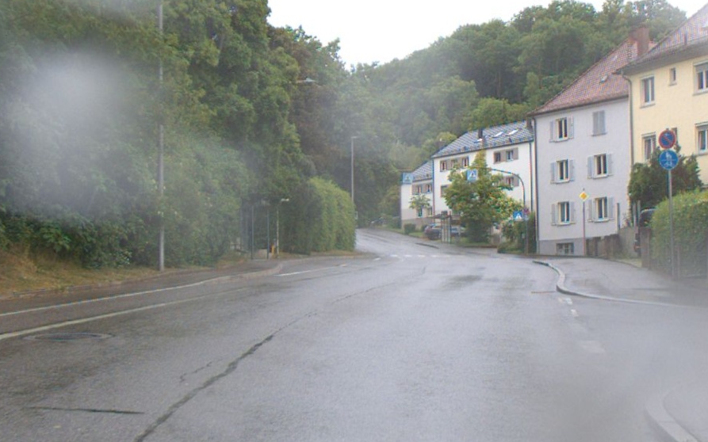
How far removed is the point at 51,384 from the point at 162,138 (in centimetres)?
1854

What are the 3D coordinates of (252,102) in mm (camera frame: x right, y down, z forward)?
(-3443, -3812, 43297)

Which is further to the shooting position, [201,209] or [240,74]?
[240,74]

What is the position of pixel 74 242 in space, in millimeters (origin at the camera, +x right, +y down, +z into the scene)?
(-6157, 459, 28270)

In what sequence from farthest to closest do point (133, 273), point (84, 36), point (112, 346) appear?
point (133, 273)
point (84, 36)
point (112, 346)

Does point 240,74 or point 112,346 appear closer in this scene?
point 112,346

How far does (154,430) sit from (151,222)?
24020 millimetres

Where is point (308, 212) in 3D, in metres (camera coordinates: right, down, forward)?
(-2.44, -0.42, 69.34)

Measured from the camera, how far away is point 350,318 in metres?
18.6

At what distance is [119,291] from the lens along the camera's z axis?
25.6 metres

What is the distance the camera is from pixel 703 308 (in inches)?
896

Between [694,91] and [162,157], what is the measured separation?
3538 cm

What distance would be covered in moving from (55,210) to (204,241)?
917cm

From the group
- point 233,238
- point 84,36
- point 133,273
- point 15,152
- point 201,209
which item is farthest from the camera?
point 233,238

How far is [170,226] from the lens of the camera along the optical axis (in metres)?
32.9

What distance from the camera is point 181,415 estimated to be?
9618 mm

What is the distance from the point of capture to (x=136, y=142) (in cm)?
2947

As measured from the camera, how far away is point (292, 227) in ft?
215

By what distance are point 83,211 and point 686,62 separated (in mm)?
39832

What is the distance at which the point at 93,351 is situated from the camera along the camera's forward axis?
14264mm

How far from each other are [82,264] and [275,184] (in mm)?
16273

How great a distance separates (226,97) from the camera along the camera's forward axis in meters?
41.7

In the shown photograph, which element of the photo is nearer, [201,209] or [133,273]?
[133,273]
